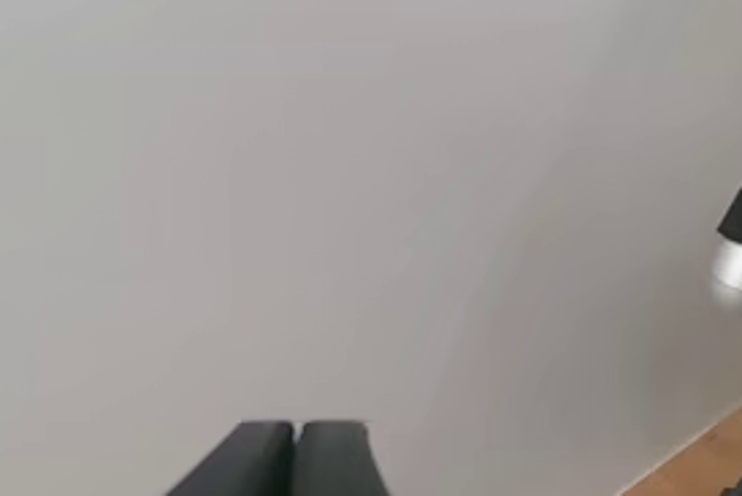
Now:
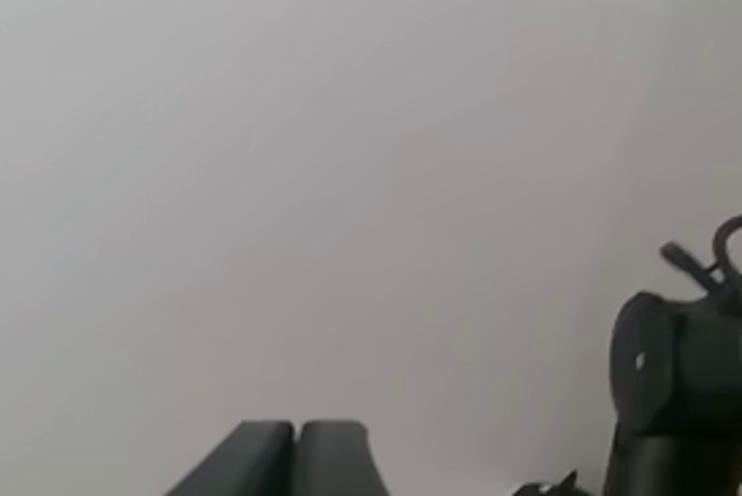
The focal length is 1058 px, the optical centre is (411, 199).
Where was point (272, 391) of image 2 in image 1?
[207, 137]
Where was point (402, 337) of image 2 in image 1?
[370, 93]
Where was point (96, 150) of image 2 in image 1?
out of view
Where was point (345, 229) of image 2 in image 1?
out of view
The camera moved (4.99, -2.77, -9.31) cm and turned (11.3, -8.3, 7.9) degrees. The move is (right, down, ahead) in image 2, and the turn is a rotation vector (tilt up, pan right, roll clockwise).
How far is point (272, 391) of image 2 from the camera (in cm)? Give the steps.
Match in image 1: (207, 137)
Lens distortion: small
Without the rotation = (207, 137) rotated by (-11.3, 8.3, -7.9) degrees = (369, 364)
Parallax in x = 369 - 272 = 97 px
Pixels from centre = 369 - 411 = -42 px
Depth = (focal length · move right - pixels from centre · move ahead) / parallax = (1058 · 4.99 - (-42) · (-9.31)) / 97 = (5279.42 - 391.02) / 97 = 4888.4 / 97 = 50.4 cm
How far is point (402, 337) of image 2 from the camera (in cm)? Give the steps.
Match in image 1: (370, 93)
Lens distortion: small
Without the rotation = (370, 93) rotated by (-11.3, 8.3, -7.9) degrees = (524, 298)
Parallax in x = 524 - 402 = 122 px
Pixels from centre = 524 - 411 = 113 px
Depth = (focal length · move right - pixels from centre · move ahead) / parallax = (1058 · 4.99 - 113 · (-9.31)) / 122 = (5279.42 - (-1052.03)) / 122 = 6331.45 / 122 = 51.9 cm
